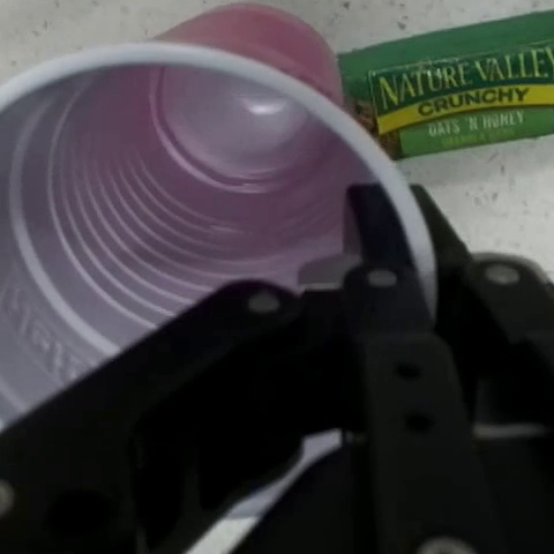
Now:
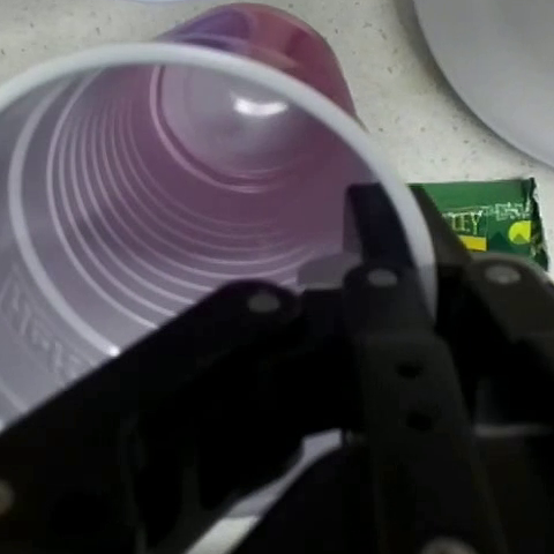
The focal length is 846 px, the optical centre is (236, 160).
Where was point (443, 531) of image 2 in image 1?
on the gripper
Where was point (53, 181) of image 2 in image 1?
moved
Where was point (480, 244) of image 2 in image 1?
out of view
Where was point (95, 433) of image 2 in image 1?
on the gripper
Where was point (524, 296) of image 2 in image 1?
on the gripper
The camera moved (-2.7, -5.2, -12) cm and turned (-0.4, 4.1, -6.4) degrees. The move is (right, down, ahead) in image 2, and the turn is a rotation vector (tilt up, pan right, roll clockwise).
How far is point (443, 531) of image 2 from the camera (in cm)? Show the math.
In image 1: it moves with the camera, so can't triangulate
Estimated depth ≈ 7.2 cm
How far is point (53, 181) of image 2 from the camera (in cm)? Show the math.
In image 1: it moved, so can't triangulate
Estimated depth ≈ 19.7 cm
